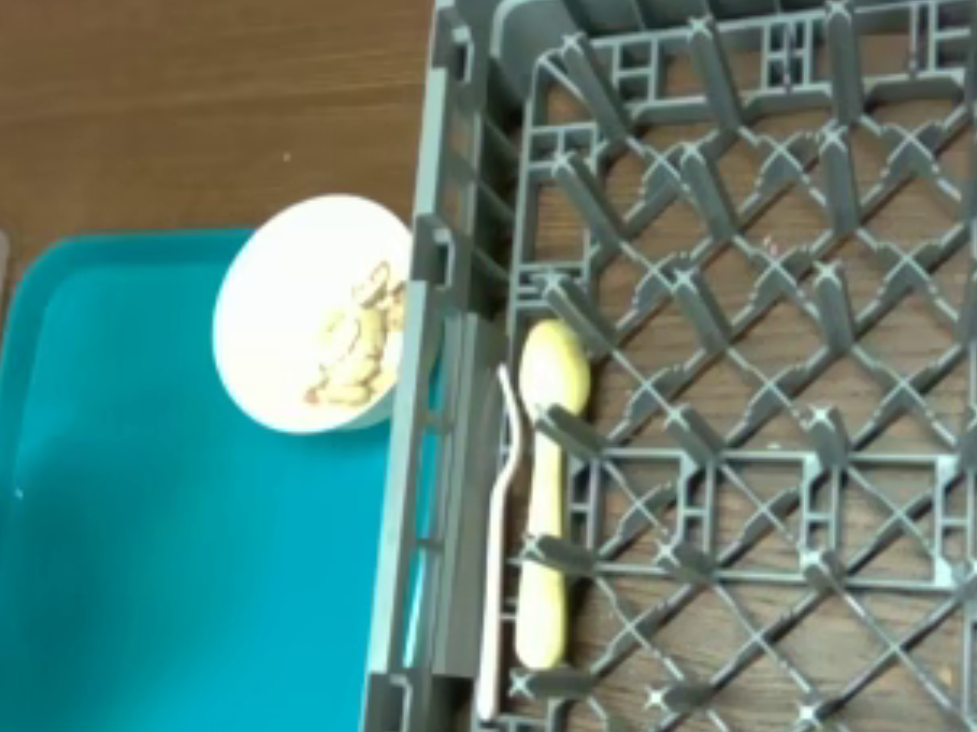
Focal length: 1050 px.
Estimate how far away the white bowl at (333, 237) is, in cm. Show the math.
Physical span ≈ 12.2 cm
Opposite edges: (294, 434), (322, 197)
Span in the image = sqrt((322 - 294)^2 + (434 - 197)^2) = 239 px
Distance = focal length * physical span / span in the image = 1050 * 12.2 / 239 = 53.6 cm
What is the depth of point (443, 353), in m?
0.448
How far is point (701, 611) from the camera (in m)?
0.452
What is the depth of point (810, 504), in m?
0.437
